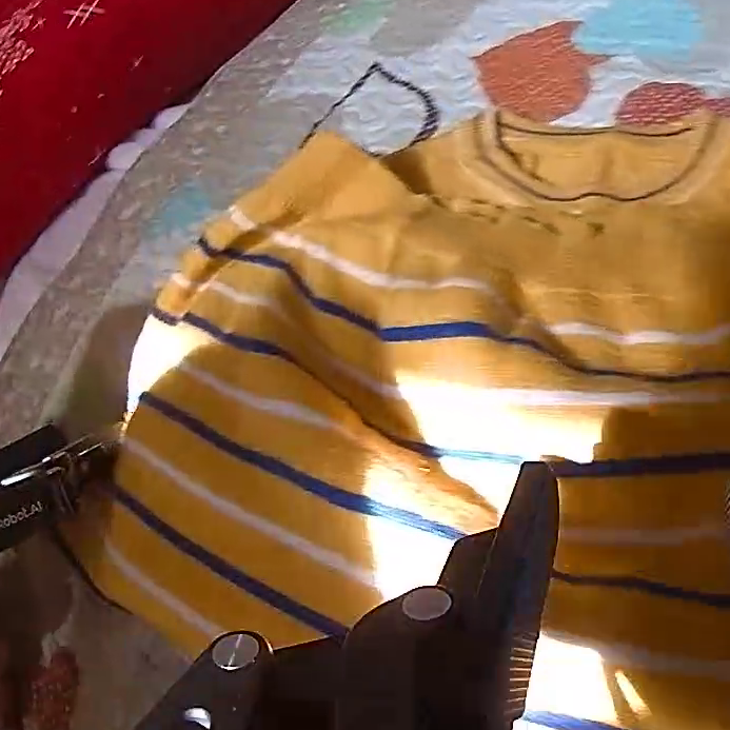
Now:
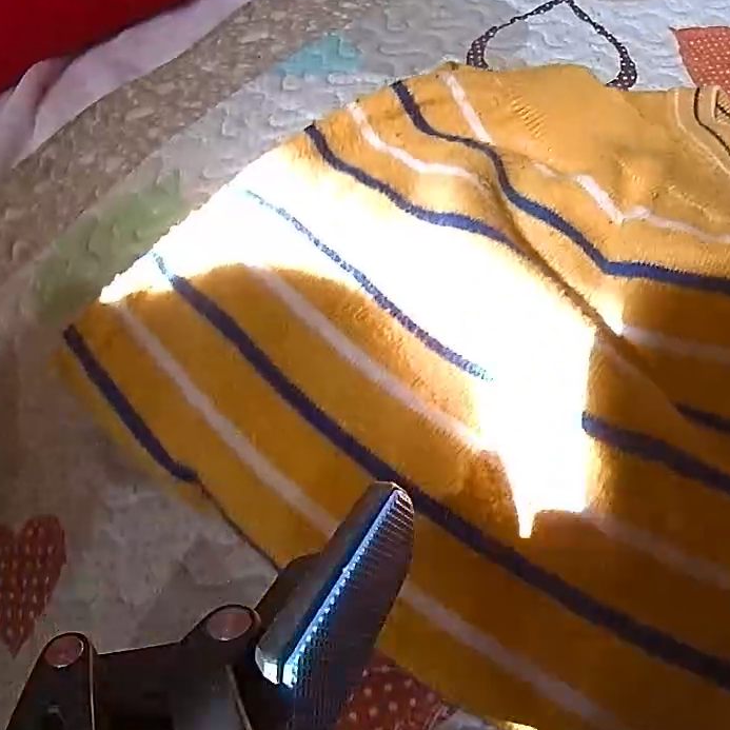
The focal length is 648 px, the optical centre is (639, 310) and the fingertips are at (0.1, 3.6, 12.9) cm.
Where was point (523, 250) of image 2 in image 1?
[296, 350]
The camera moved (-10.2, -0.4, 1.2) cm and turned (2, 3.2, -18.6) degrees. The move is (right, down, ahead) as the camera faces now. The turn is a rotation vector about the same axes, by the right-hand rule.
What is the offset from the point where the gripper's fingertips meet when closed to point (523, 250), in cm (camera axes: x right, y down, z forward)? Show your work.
Same point in image 1: (296, 350)
Lens distortion: too large to triangulate
Estimated depth ≈ 19.8 cm
Right of the camera = (x − centre x) × depth ÷ focal length = (523 − 639) × 19.8 ÷ 648 = -3.5 cm
Down from the camera = (y − centre y) × depth ÷ focal length = (250 − 310) × 19.8 ÷ 648 = -1.8 cm
From the fingertips = (right, down, depth) − fingertips = (-3.5, -1.8, 19.8) − (0.1, 3.6, 12.9) = (-3.6, -5.4, 6.9) cm
Between the fingers? no
